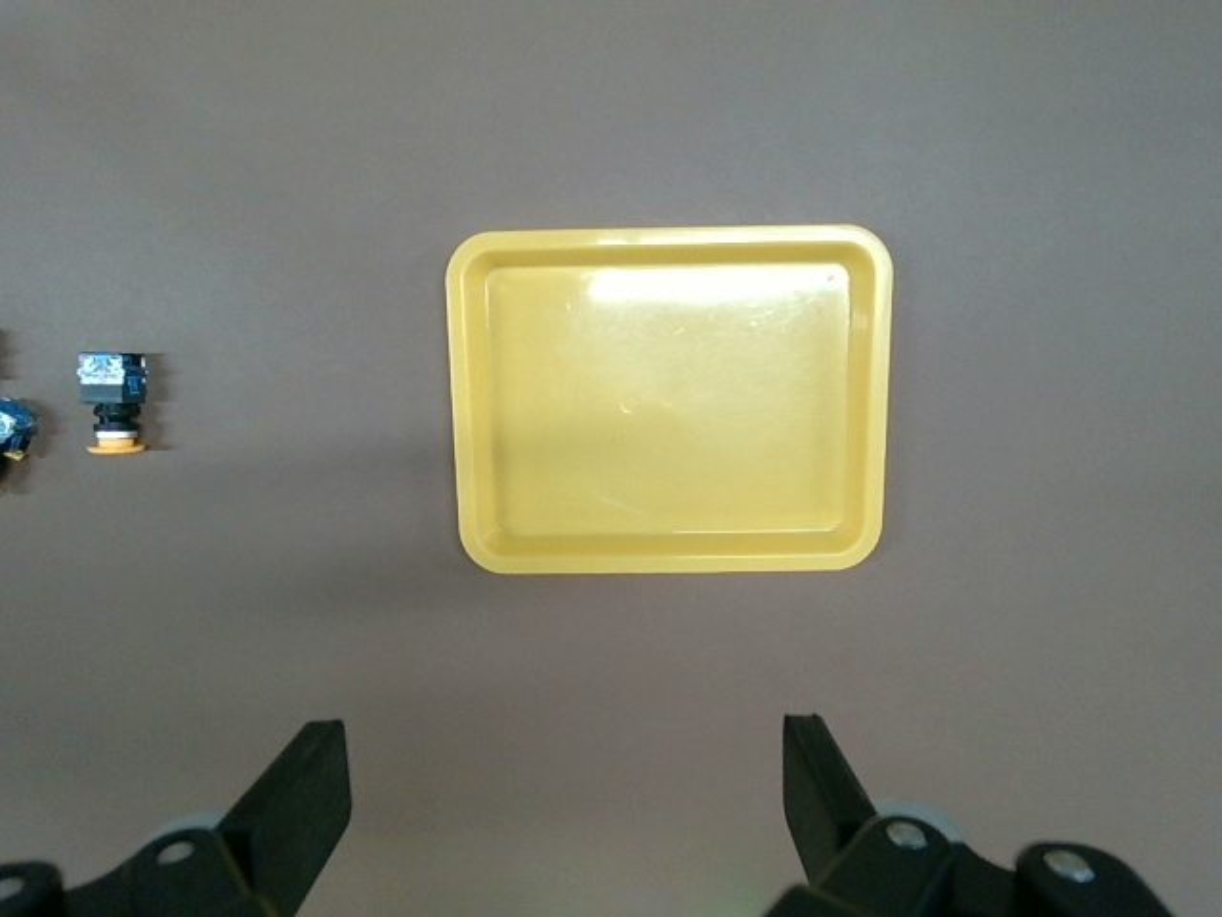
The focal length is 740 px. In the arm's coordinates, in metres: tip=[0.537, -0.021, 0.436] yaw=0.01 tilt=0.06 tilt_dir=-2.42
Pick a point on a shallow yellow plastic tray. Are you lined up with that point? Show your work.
Shallow yellow plastic tray: at (673, 390)
Where the gripper would land: (622, 449)
Offset right in the image ≈ 0.040 m
Offset up in the image ≈ 0.048 m
Image right, in the arm's axes = (cos(yaw), sin(yaw)) = (cos(0.01), sin(0.01)) = (1.000, 0.010)
Image up, in the arm's axes = (-sin(yaw), cos(yaw)) = (-0.010, 1.000)
Move = offset right × image right + offset up × image up = 0.040 × (1.000, 0.010) + 0.048 × (-0.010, 1.000) = (0.040, 0.048) m
Goal = tip + move = (0.537, -0.021) + (0.040, 0.048) = (0.577, 0.027) m
Length of the move = √(0.040² + 0.048²) = 0.062 m
Lined up (within 0.02 m)? 0.062 ≥ 0.02, so no
